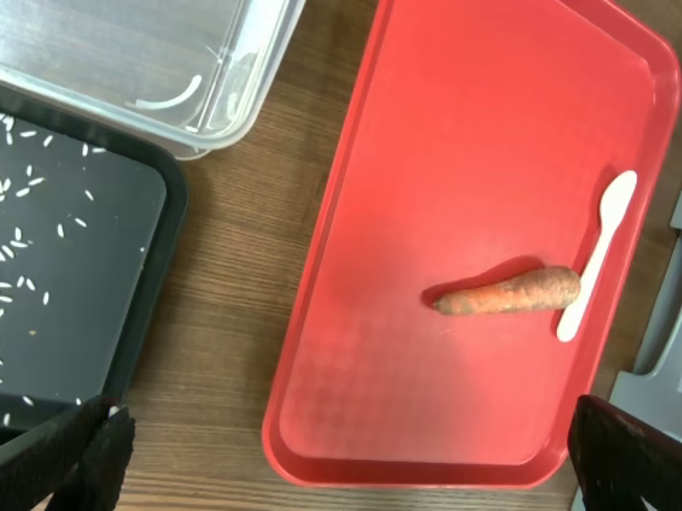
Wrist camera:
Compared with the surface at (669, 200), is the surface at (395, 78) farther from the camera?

no

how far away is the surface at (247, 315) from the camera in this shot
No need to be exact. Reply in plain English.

Depth: 30 centimeters.

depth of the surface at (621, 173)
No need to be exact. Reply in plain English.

About 39 centimeters.

